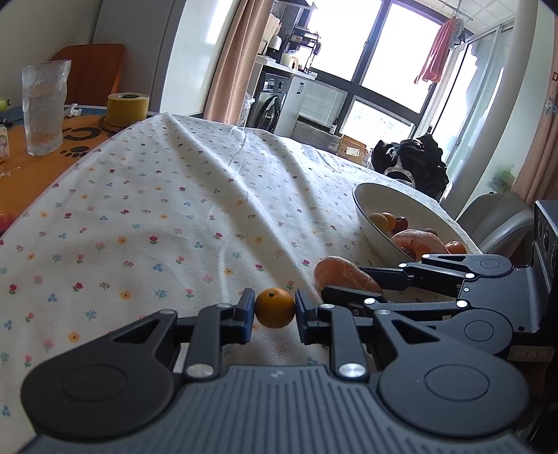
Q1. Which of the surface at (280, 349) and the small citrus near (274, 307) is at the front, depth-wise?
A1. the small citrus near (274, 307)

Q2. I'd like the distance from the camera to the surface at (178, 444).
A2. 35 millimeters

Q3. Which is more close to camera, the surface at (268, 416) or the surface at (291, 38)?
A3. the surface at (268, 416)

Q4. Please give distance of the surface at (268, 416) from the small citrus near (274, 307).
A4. 88 millimeters

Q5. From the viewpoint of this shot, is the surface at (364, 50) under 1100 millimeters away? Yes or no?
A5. no

